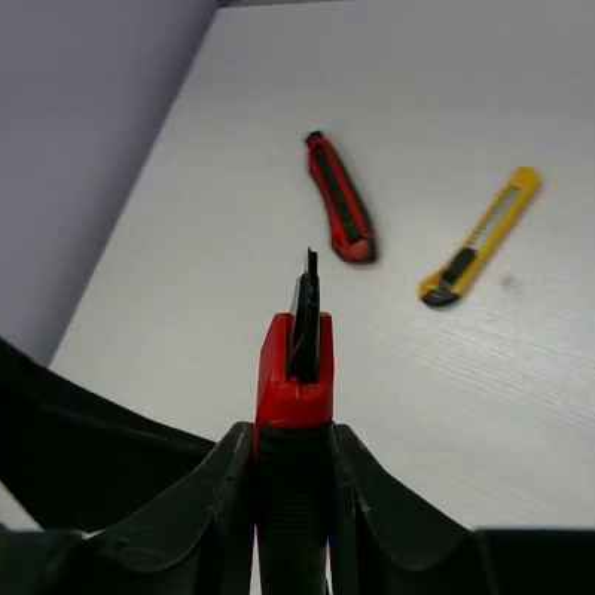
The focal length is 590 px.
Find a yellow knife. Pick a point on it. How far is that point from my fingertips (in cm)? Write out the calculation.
Where the fingertips would meet: pixel (291, 437), depth ≈ 14.9 cm
Yellow knife: pixel (482, 237), depth ≈ 45.0 cm
Forward = object depth - fingertip depth = 45.0 - 14.9 = 30.1 cm
Right of the fingertips ≈ 14.7 cm
Down from the fingertips ≈ -11.1 cm
Straight-line distance = sqrt(forward^2 + right^2 + down^2) = sqrt(30.1^2 + 14.7^2 + (-11.1)^2) = 35.3 cm
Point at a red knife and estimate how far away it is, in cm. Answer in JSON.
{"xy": [295, 397], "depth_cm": 11.3}
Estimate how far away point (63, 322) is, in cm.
73.0
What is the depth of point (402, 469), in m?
0.434
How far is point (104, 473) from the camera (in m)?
0.180
